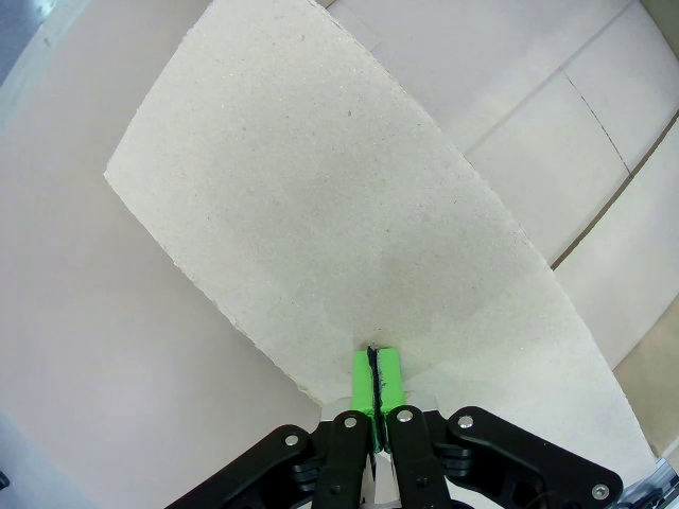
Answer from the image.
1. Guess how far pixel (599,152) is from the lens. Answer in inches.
8.5 inches
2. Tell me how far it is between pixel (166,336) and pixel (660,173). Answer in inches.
15.4 inches
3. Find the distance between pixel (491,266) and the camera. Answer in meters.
0.121 meters
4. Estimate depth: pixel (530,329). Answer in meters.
0.125 meters
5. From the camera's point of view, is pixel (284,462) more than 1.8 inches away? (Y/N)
Y
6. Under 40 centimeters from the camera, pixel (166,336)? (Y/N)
Y
